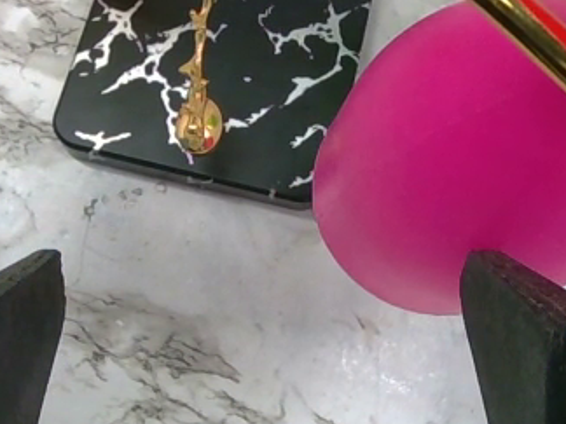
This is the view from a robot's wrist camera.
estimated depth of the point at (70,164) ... 348 mm
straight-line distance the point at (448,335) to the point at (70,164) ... 207 mm
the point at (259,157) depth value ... 336 mm
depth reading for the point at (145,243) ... 342 mm
